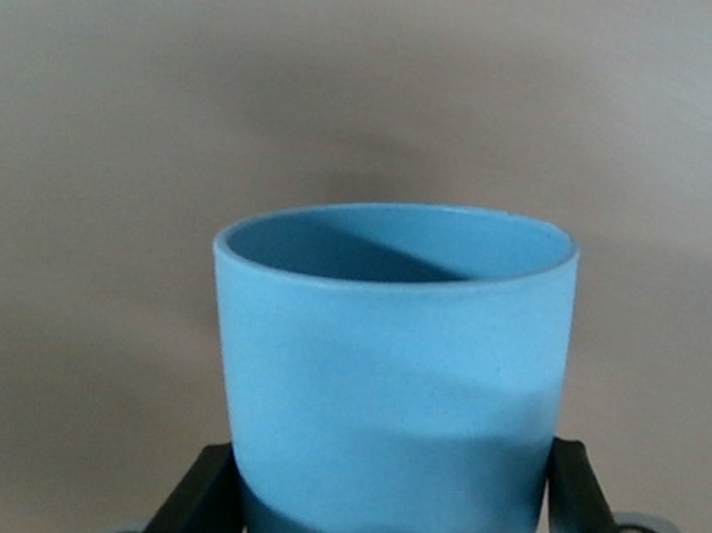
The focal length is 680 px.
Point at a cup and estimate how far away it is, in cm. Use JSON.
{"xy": [393, 332], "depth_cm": 11.2}
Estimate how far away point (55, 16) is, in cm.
27.7
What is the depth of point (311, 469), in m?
0.123
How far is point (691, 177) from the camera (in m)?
0.252
